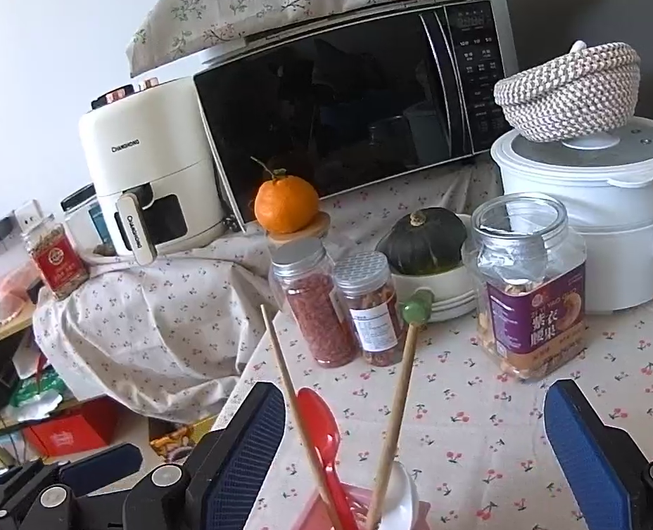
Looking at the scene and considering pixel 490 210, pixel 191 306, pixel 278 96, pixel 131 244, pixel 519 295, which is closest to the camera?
pixel 519 295

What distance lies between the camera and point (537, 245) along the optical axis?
1.054 ft

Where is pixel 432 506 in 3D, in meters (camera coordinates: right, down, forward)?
(0.078, 0.198, 0.308)

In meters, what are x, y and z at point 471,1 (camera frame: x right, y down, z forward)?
(0.189, -0.384, 0.516)

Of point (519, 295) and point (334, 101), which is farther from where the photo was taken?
point (334, 101)

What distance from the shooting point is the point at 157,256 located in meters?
0.671

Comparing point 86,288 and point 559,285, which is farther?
point 86,288

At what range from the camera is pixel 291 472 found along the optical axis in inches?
15.19

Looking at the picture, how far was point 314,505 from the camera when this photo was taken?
24.2 cm

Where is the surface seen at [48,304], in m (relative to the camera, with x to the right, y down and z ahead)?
(-0.562, 0.071, 0.732)

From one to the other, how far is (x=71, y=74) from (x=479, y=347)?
1012 millimetres

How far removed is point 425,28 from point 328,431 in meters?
0.529

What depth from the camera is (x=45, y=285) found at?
2.539 feet

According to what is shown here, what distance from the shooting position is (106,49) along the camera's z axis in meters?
0.801

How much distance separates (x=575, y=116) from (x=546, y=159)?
5.6cm

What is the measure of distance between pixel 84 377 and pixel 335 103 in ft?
2.224

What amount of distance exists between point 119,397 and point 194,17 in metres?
0.649

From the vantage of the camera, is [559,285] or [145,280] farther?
[145,280]

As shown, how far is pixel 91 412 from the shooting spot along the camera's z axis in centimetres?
94.1

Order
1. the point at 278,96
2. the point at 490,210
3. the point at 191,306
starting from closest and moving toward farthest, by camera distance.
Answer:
the point at 490,210 → the point at 278,96 → the point at 191,306

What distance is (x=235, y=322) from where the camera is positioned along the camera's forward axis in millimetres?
716

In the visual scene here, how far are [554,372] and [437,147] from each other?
1.256 feet

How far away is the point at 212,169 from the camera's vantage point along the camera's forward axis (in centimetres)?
73.2
